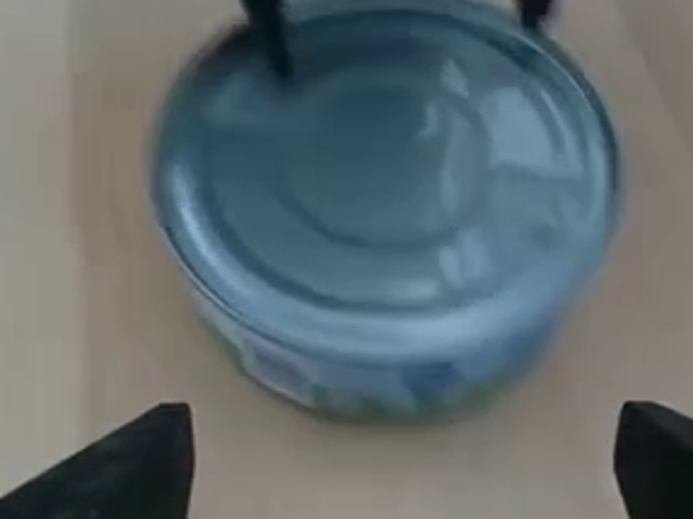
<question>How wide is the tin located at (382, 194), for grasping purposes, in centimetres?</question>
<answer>around 9.0 centimetres</answer>
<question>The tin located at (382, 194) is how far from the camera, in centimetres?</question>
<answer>around 15.4 centimetres</answer>
